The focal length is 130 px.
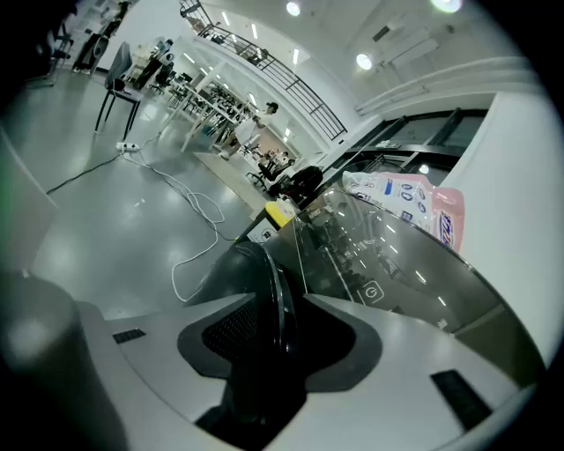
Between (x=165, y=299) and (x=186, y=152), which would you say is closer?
(x=165, y=299)

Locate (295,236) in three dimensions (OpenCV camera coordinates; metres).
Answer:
(0.036, 0.017, 0.272)

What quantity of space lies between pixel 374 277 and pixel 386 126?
5.534 metres

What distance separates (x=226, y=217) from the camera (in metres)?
1.426

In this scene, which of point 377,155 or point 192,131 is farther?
point 377,155

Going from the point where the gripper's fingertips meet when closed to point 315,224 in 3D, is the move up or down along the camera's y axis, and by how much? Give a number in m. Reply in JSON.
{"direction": "up", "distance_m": 0.061}

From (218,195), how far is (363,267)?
1.741m

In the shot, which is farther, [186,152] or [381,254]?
[186,152]

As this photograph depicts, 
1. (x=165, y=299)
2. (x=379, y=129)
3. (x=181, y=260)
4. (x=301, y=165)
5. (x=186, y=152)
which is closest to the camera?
(x=165, y=299)

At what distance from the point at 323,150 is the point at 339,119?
142.3 centimetres

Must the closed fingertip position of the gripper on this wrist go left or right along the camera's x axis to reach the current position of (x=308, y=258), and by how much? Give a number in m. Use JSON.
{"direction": "right", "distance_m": 0.051}

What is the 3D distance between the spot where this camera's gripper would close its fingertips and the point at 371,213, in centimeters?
15.5

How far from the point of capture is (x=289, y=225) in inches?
13.58

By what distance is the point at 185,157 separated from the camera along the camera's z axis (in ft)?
4.895

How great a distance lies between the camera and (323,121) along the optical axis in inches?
161.45

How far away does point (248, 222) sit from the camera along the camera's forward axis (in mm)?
1735

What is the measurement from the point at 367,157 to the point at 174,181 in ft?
12.147

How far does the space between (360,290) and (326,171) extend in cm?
454.0

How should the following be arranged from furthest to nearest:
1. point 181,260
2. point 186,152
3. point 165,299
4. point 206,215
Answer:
point 186,152 > point 206,215 > point 181,260 > point 165,299

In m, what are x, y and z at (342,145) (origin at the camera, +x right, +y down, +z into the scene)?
(2.045, -2.639, 3.613)

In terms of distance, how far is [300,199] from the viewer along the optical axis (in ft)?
10.921

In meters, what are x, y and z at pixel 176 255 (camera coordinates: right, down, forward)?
(-0.641, 0.169, 0.716)

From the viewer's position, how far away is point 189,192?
1167 mm

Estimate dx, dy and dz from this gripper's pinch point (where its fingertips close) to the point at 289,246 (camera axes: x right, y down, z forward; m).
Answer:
(0.029, -0.017, 0.156)

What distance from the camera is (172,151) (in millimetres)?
1308

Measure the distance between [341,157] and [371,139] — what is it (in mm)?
1088

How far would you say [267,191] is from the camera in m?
3.794
